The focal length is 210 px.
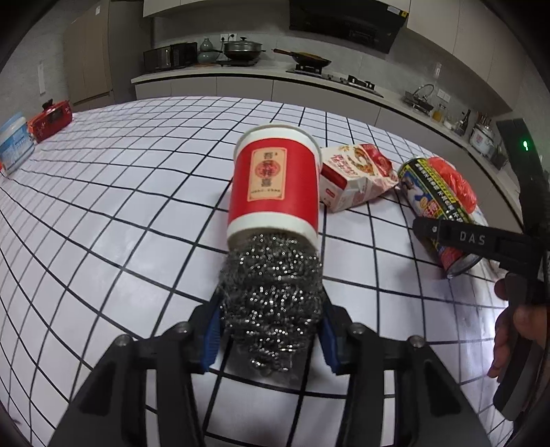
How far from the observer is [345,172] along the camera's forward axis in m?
0.17

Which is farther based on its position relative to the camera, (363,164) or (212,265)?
(363,164)

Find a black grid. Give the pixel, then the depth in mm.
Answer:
(103, 206), 160 mm

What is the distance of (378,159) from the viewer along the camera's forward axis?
209 millimetres

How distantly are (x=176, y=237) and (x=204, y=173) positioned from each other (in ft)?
0.27

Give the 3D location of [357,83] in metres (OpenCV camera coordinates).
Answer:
(0.684, -1.171, 1.207)

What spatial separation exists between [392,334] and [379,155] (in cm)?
19.3

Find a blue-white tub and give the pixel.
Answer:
(15,144)

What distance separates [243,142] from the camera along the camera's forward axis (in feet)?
0.44

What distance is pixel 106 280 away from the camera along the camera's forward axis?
11.6 centimetres

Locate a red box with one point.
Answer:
(51, 116)

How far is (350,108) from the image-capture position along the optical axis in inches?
46.71

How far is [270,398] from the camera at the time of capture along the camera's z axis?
3.43 inches

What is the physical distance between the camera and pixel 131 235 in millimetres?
143

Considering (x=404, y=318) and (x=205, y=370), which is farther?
(x=404, y=318)

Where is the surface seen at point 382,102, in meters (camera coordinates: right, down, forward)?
(0.785, -0.910, 1.085)

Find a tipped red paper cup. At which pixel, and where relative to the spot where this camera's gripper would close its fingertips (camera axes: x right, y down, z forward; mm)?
(275, 185), offset (4, -60, -22)

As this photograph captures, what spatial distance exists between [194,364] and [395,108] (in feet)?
5.45

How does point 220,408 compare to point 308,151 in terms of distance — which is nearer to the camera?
point 220,408

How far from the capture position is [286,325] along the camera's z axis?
0.09 m

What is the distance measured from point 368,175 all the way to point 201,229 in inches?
6.46
